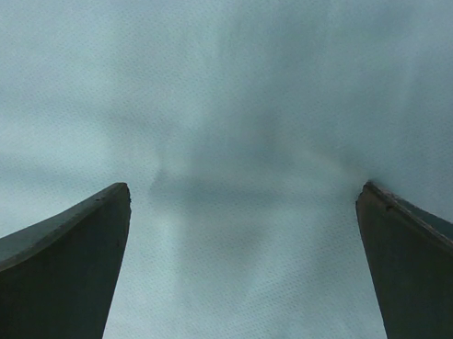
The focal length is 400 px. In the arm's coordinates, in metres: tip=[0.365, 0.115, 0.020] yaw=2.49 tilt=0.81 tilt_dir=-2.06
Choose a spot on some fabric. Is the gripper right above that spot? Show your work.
Fabric: pixel (237, 66)
Going straight down, the gripper lands at: (248, 184)
Error right in the picture ≈ -0.004 m
Error up in the picture ≈ 0.046 m
Picture right, in the arm's axes = (cos(yaw), sin(yaw)) = (cos(2.49), sin(2.49)) = (-0.795, 0.606)
Picture up, in the arm's axes = (-sin(yaw), cos(yaw)) = (-0.606, -0.795)
Move = error right · picture right + error up · picture up = -0.004 · (-0.795, 0.606) + 0.046 · (-0.606, -0.795) = (-0.025, -0.039) m
Goal = tip + move = (0.365, 0.115) + (-0.025, -0.039) = (0.340, 0.076) m
Distance to move = √((-0.025)² + (-0.039)²) = 0.046 m
Lined up (within 0.02 m)? 0.046 ≥ 0.02, so no
